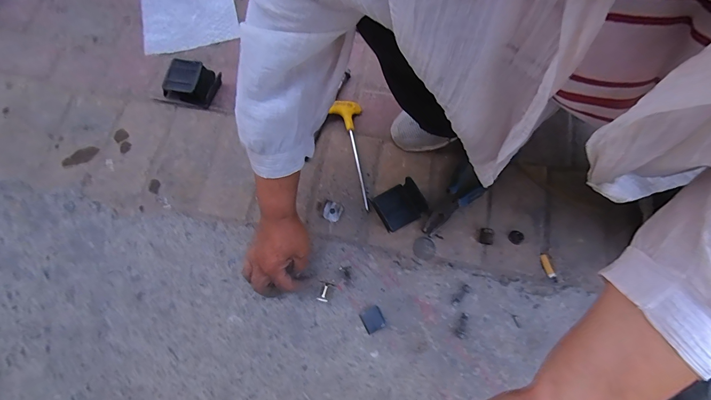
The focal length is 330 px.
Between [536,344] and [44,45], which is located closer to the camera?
[536,344]

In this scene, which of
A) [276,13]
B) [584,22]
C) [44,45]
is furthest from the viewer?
[44,45]

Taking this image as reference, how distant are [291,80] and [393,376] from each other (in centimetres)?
44.3

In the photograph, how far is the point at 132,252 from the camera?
548mm

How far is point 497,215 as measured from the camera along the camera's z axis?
578 millimetres

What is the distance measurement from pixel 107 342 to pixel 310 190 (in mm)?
401

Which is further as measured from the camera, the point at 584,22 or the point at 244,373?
the point at 244,373

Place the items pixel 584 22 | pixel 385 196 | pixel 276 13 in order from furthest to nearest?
pixel 385 196 > pixel 276 13 > pixel 584 22

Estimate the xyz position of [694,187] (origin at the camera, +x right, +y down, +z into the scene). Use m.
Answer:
(0.254, -0.009, 0.247)

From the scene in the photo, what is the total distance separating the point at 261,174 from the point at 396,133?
0.280 meters

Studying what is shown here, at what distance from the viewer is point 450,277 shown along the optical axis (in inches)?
21.45

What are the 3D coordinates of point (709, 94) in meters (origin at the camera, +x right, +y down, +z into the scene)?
(0.153, -0.046, 0.143)

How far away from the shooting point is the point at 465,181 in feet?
1.916

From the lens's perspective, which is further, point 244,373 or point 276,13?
point 244,373

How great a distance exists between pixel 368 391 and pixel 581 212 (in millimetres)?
469

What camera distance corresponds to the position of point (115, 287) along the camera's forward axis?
21.21 inches

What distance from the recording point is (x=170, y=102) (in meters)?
0.642

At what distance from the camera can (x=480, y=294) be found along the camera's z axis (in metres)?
0.534

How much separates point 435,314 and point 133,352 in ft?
1.578

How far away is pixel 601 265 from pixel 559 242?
7.1 centimetres

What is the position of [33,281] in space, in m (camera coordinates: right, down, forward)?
(-0.531, 0.135, 0.543)

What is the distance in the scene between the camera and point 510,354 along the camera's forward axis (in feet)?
1.663

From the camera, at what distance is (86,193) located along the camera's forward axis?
582 millimetres
